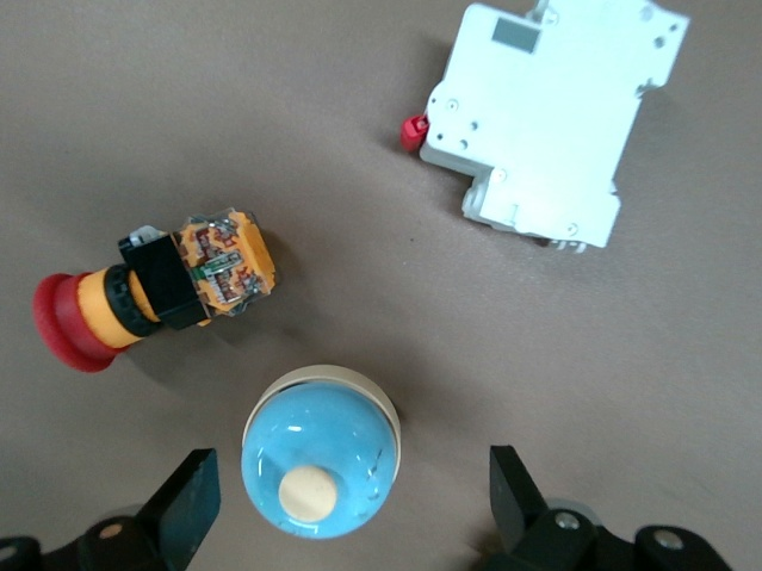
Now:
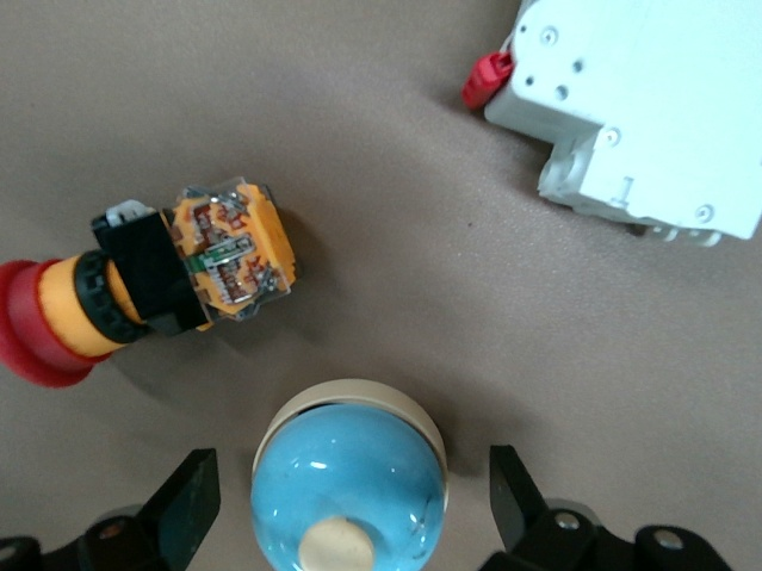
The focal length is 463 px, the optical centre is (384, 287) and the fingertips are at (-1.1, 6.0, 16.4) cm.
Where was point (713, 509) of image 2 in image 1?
[616, 464]
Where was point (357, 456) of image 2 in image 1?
[325, 422]
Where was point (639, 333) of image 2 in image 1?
[549, 322]
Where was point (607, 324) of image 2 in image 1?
[523, 316]
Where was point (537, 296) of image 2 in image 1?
[467, 295]
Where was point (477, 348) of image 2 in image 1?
[421, 337]
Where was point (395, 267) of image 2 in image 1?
[354, 274]
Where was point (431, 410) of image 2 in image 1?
[386, 389]
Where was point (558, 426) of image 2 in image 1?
[488, 398]
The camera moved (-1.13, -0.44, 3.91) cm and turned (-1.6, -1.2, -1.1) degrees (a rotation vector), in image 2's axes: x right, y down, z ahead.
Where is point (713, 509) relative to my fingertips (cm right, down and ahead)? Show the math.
In image 1: (616, 464)
Lens distortion: small
With the camera's turn undone = (616, 464) rotated by (1.6, 1.2, 1.1) degrees = (622, 456)
Shift in x = 622 - 713 = -91 px
Pixels from centre = 622 - 384 = 238 px
Depth = (focal length × move right - pixels from centre × move ahead) / shift = (463 × (-1.13) - 238 × 3.91) / (-91) = (-523.19 - 930.58) / (-91) = -1453.77 / (-91) = 16.0 cm
Right of the camera ≈ 11.6 cm
Down from the camera ≈ 7.7 cm
Offset = (right, down, depth) - fingertips = (11.6, 7.7, 16.0) - (-1.1, 6.0, 16.4) = (12.7, 1.7, -0.4) cm
Would the fingertips close on that exact spot? no
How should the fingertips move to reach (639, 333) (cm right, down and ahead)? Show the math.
In image 1: (549, 322)
Lens distortion: small
With the camera's turn undone = (549, 322) rotated by (1.6, 1.2, 1.1) degrees = (559, 313)
Shift in x = 559 - 639 = -80 px
Pixels from centre = 559 - 384 = 175 px
Depth = (focal length × move right - pixels from centre × move ahead) / shift = (463 × (-1.13) - 175 × 3.91) / (-80) = (-523.19 - 684.25) / (-80) = -1207.44 / (-80) = 15.1 cm
Right of the camera = (x - centre x) × depth / focal length = (639 - 384) × 15.1 / 463 = 8.3 cm
Down from the camera = (y - centre y) × depth / focal length = (333 - 287) × 15.1 / 463 = 1.5 cm
Offset = (right, down, depth) - fingertips = (8.3, 1.5, 15.1) - (-1.1, 6.0, 16.4) = (9.4, -4.5, -1.3) cm
Would the fingertips close on that exact spot? no
